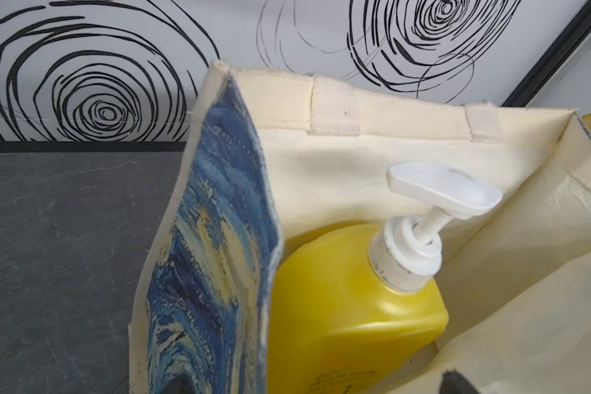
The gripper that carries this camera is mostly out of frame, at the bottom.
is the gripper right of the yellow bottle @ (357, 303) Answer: no
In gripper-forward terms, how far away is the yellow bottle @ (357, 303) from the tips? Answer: 83 millimetres
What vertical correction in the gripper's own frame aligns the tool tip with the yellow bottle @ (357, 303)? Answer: down: 56 millimetres
